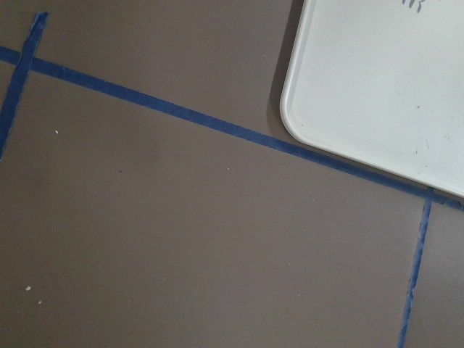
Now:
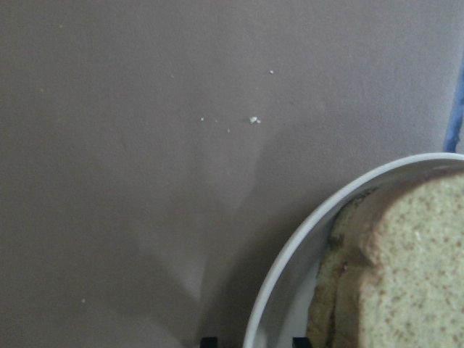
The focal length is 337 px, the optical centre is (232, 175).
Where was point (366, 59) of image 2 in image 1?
[349, 335]
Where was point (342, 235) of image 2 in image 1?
out of view
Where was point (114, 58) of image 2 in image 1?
out of view
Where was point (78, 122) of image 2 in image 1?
out of view
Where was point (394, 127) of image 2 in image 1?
out of view
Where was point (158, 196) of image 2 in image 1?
out of view
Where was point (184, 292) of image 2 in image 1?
out of view
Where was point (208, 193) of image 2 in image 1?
out of view
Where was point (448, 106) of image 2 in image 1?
out of view
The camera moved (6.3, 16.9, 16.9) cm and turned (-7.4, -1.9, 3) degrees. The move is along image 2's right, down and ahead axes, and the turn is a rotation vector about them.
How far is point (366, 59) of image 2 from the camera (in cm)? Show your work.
Same point in image 1: (349, 335)
Lens distortion: small
Corrected for the turn = (349, 335) rotated by (7.4, 1.9, -3) degrees = (362, 280)
Shift in y = 280 - 59 = 221 px
Pixels from centre = 280 - 175 = 105 px
Depth = (focal length · move down - pixels from centre · move ahead) / shift = (337 · 16.9 - 105 · 16.9) / 221 = (5695.3 - 1774.5) / 221 = 3920.8 / 221 = 17.7 cm
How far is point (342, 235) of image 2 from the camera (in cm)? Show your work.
Same point in image 1: out of view, so can't triangulate
Depth ≈ 15.0 cm
